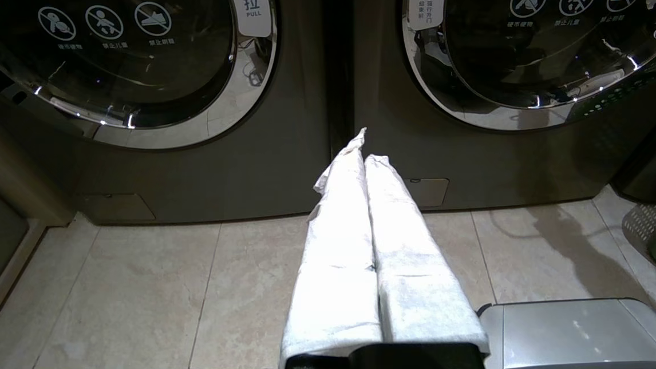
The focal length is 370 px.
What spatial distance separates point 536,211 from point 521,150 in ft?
0.84

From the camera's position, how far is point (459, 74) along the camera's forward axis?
659mm

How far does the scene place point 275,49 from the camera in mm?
638

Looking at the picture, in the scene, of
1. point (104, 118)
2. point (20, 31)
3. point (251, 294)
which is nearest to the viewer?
point (20, 31)

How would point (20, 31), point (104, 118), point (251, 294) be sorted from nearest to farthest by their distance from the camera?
point (20, 31)
point (104, 118)
point (251, 294)

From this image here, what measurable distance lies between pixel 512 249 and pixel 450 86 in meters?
0.49

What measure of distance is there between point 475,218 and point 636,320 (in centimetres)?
45.9

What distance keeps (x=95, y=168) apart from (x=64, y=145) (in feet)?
0.26

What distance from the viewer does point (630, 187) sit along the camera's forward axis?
97.1cm

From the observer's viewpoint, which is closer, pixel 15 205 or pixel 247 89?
pixel 247 89

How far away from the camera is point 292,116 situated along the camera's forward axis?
2.495 feet

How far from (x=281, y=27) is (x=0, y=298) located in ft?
3.15

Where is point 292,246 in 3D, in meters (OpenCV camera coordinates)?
(-0.091, 0.162, 0.973)

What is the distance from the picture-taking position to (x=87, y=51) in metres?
0.62

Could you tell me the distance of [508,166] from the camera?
87.0 cm

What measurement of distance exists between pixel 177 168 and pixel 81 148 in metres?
0.20

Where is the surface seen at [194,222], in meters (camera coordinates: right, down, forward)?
(-0.360, 0.102, 1.005)

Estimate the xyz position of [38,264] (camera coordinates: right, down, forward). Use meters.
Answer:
(-0.768, 0.212, 0.980)

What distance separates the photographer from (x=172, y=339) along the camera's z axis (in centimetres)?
84.0

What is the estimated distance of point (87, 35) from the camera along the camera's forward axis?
0.60 m

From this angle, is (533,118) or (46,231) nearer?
(533,118)

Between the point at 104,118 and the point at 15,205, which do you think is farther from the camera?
the point at 15,205

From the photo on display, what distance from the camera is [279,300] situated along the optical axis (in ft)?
2.90
